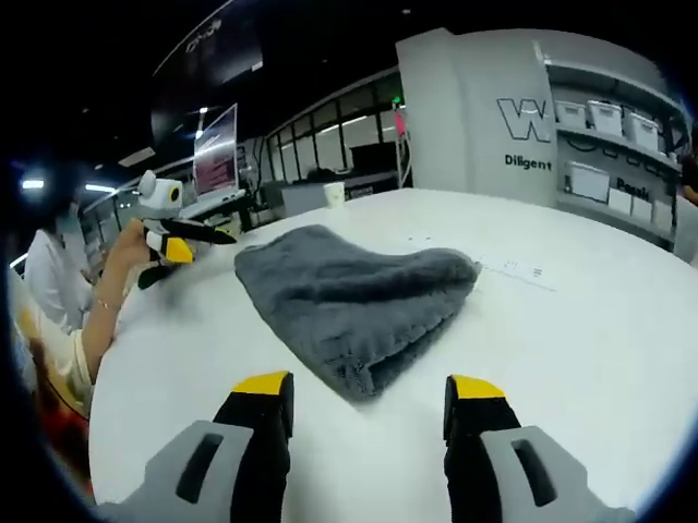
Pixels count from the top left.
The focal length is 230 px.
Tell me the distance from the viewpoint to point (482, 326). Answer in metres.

Around 0.195 metres.

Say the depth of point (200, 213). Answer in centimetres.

About 41.7 centimetres.

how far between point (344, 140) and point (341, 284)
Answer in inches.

The distance is about 176.0 inches.

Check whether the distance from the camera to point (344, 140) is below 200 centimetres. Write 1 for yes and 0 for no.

0

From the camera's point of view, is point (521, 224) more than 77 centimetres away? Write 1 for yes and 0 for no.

0

